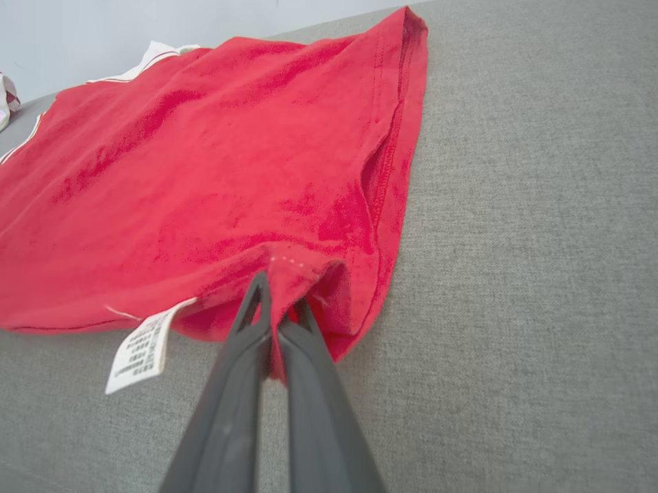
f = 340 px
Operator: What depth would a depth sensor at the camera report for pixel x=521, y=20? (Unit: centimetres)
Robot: 28.1
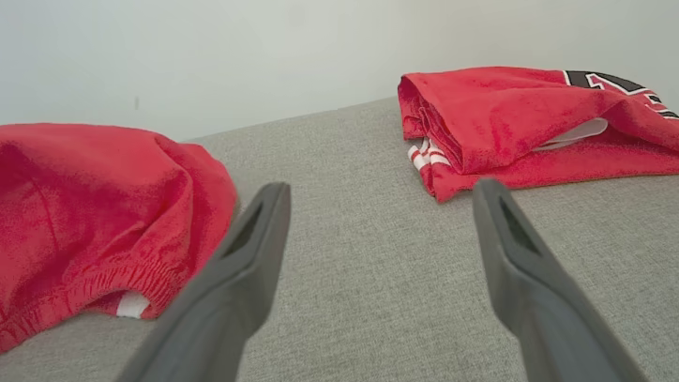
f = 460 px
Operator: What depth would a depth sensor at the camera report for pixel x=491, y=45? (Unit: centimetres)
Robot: 59.5
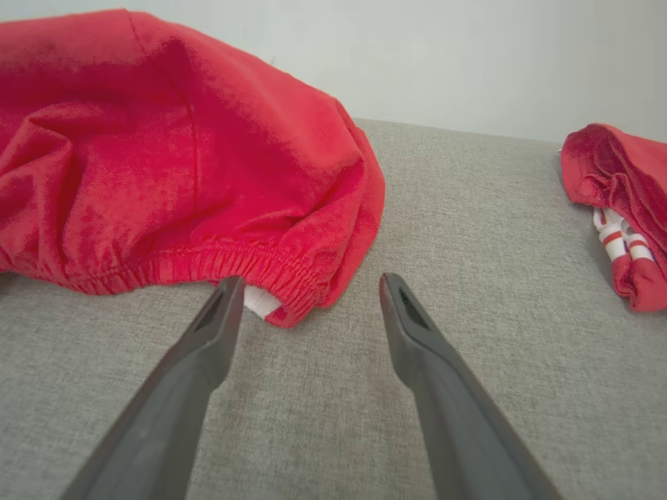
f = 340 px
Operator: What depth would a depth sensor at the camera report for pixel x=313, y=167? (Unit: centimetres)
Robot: 12.8
